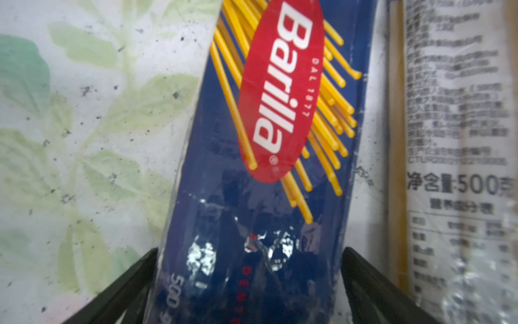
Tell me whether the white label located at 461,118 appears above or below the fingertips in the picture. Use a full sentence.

In the picture, the white label located at 461,118 is above the fingertips.

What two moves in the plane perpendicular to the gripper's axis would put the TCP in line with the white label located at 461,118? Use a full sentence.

In the gripper frame, pointing the fingers straight at the white label located at 461,118 calls for a shift of 9.2 centimetres to the right and 6.6 centimetres up.

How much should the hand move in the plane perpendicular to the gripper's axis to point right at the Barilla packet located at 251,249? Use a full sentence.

Relative to where the gripper currently aims, the Barilla packet located at 251,249 lies 0.1 centimetres to the left and 2.6 centimetres up.

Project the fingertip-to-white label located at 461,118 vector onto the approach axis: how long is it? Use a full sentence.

Counting only the direction the gripper points, the white label located at 461,118 is ahead of the jaw tips by 1.6 centimetres.

